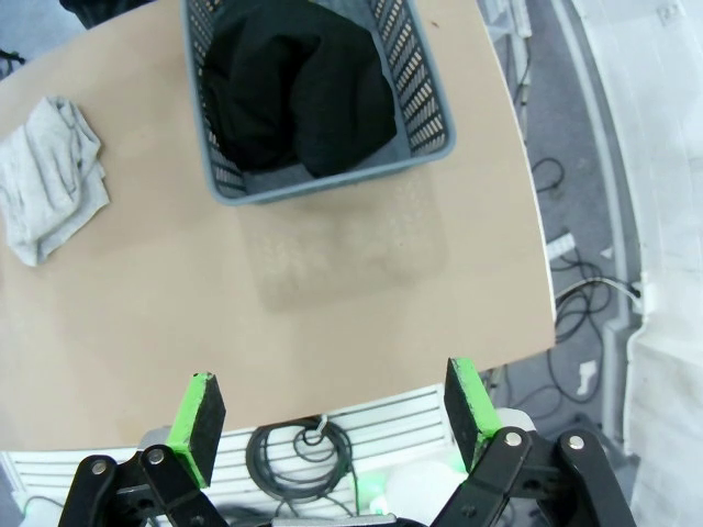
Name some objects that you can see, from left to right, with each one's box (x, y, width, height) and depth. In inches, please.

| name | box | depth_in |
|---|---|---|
| light gray cloth | [0, 97, 110, 169] | 14.8 |
| gray plastic basket | [181, 0, 275, 205] | 15.3 |
| black cloth | [202, 0, 195, 177] | 12.0 |

